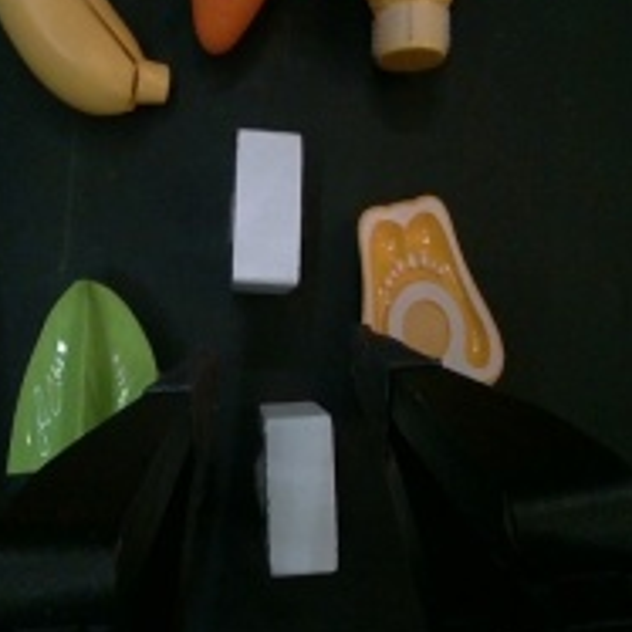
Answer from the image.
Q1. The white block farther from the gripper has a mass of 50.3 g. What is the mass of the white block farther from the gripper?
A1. Its mass is 50.3 g.

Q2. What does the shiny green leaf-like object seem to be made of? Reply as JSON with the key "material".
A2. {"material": "plastic"}

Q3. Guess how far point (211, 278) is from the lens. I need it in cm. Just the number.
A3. 18.8

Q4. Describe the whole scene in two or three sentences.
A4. Two white rectangular blocks lie on a dark surface, surrounded by toy-food-like items including a yellow banana shape, a green leaf-like piece and a flat orange-and-cream slice. Parts of an orange rounded item and a pale yellow item show at the top edge. Two black gripper jaws reach in from the lower left and lower right.

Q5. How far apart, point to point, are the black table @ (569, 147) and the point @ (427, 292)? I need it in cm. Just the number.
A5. 8.0

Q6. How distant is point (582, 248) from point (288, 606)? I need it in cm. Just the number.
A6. 15.0

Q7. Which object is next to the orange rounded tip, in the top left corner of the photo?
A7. A yellow banana-shaped toy is next to the orange tip.

